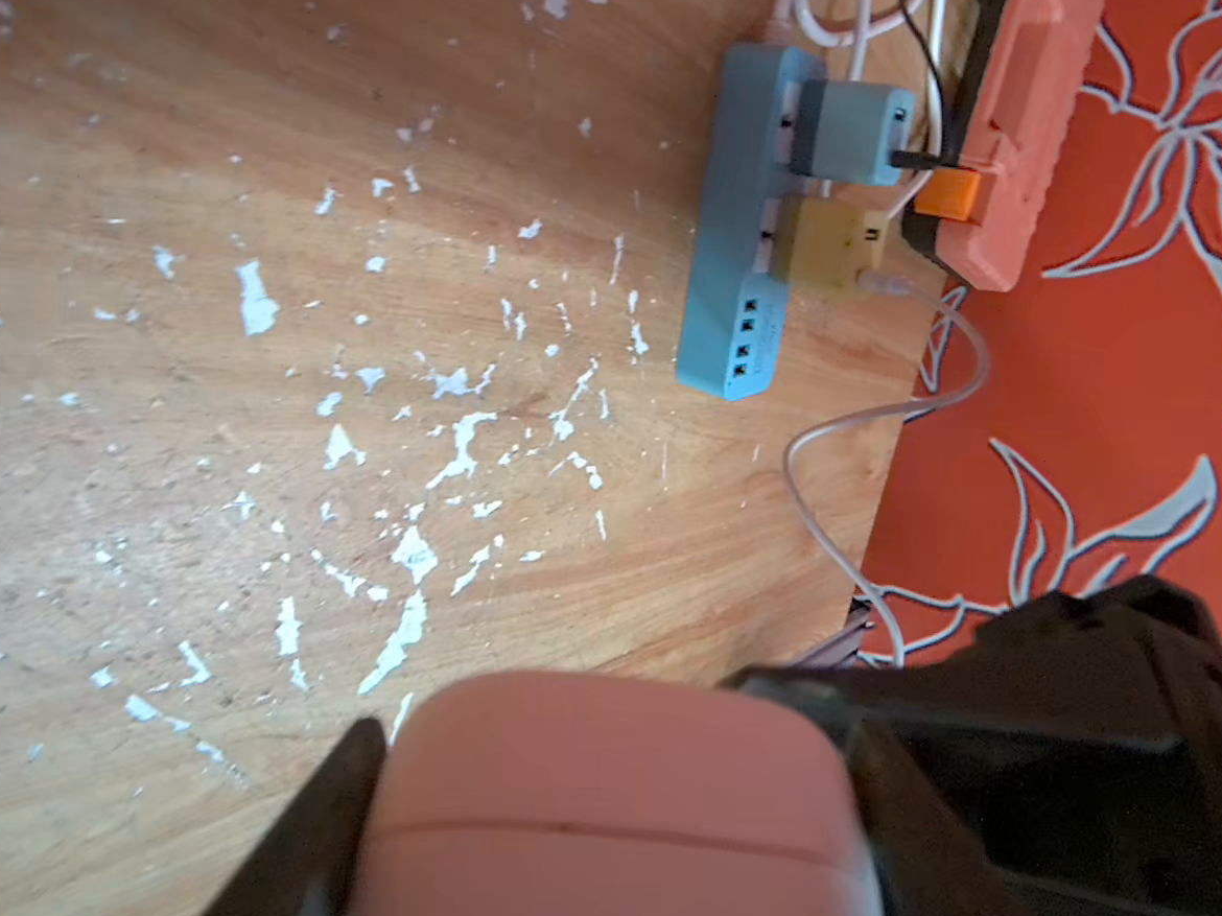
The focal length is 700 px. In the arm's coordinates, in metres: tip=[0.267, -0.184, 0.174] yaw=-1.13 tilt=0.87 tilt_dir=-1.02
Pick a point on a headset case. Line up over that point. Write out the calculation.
Headset case: at (610, 826)
Going straight down, the gripper lands at: (174, 408)
Gap right in the image ≈ -0.018 m (measured in the arm's xy plane; from this camera angle, the point appears right of the landing spot)
Gap up in the image ≈ 0.020 m (measured in the arm's xy plane; from this camera angle, the point appears below the landing spot)
Image right, in the arm's axes = (cos(yaw), sin(yaw)) = (cos(-1.13), sin(-1.13)) = (0.427, -0.904)
Image up, in the arm's axes = (-sin(yaw), cos(yaw)) = (0.904, 0.427)
Move = gap right × image right + gap up × image up = -0.018 × (0.427, -0.904) + 0.020 × (0.904, 0.427) = (0.010, 0.025) m
Target = tip + move = (0.267, -0.184) + (0.010, 0.025) = (0.277, -0.159) m
Distance to move = √(0.010² + 0.025²) = 0.027 m
Lined up to begin with (within 0.02 m)? 0.027 ≥ 0.02, so no
